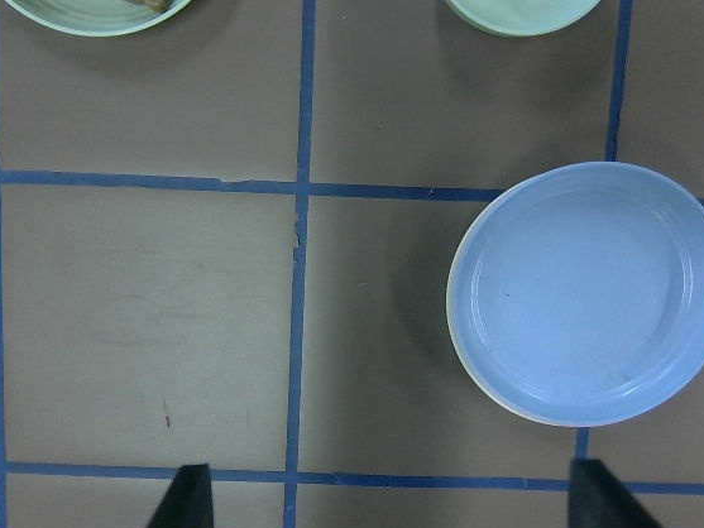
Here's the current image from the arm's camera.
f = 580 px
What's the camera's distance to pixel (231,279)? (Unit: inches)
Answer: approximately 18.7 in
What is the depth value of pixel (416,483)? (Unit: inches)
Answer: approximately 19.7 in
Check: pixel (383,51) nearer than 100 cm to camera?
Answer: yes
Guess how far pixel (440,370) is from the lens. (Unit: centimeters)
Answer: approximately 48.9 cm
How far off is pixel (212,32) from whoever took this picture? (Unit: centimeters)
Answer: approximately 45.0 cm
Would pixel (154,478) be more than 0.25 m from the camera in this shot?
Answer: yes
